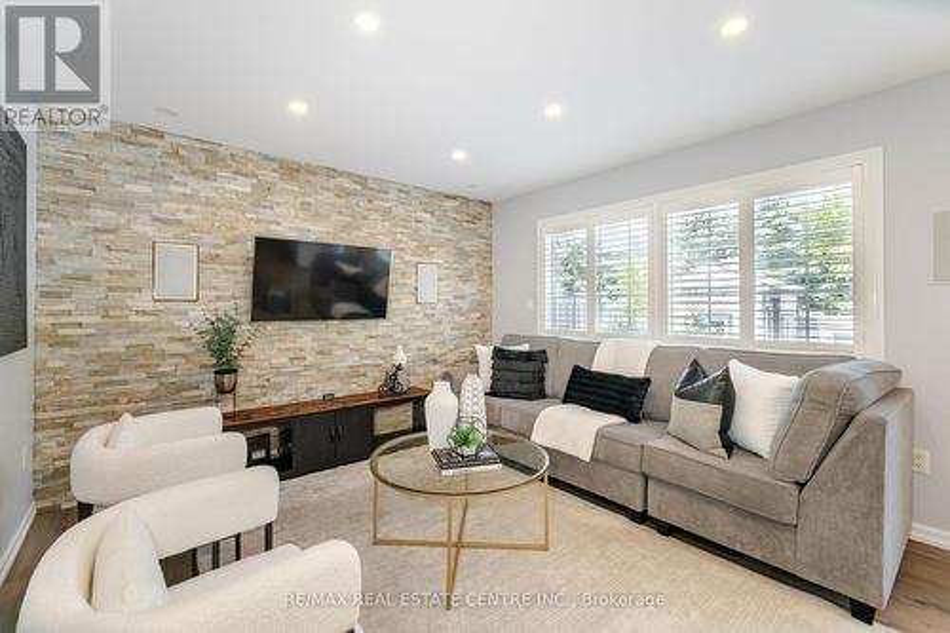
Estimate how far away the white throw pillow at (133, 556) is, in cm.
100.5
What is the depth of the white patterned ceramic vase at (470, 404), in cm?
251.4
